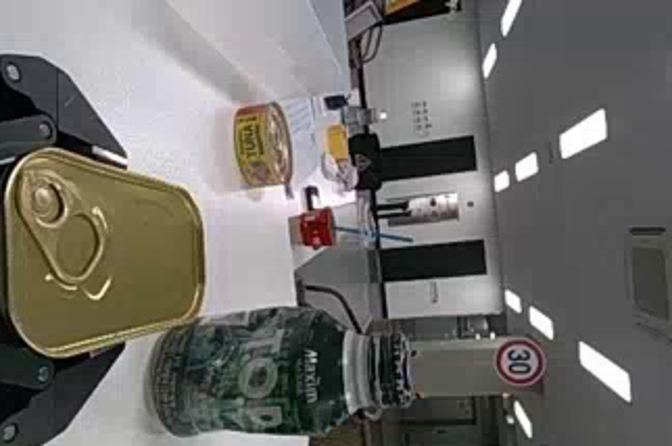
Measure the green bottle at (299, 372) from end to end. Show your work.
Real size ≈ 13.1 cm
Opposite edges: (151, 372), (408, 372)
Apparent size = 408 − 151 = 257 px
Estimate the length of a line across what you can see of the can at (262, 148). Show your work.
Real size ≈ 7.1 cm
Opposite edges: (259, 104), (266, 185)
Apparent size = √((266 − 259)² + (185 − 104)²) = 81 px
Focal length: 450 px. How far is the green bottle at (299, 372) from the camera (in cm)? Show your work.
Distance from the camera = focal length × real size ÷ apparent size = 450 × 13.1 ÷ 257 = 22.9 cm
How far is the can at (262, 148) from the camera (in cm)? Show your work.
Distance from the camera = focal length × real size ÷ apparent size = 450 × 7.1 ÷ 81 = 39.4 cm
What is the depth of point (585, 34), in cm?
418.4
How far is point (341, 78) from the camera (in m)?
0.47
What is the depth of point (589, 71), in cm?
419.8
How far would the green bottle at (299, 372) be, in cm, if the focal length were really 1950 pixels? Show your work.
Distance from the camera = focal length × real size ÷ apparent size = 1950 × 13.1 ÷ 257 = 99.4 cm
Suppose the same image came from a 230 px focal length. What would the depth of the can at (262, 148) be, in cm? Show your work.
Distance from the camera = focal length × real size ÷ apparent size = 230 × 7.1 ÷ 81 = 20.2 cm
